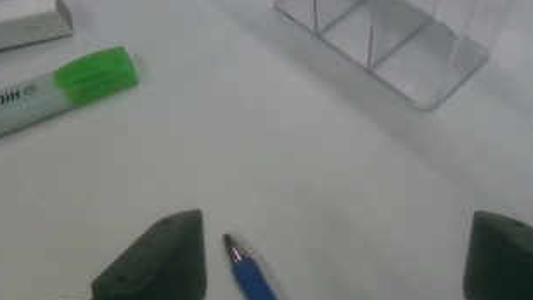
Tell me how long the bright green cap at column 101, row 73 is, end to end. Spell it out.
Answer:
Four centimetres.
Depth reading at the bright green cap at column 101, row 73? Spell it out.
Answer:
Twenty-one centimetres.
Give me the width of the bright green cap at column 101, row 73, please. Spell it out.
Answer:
Two centimetres.
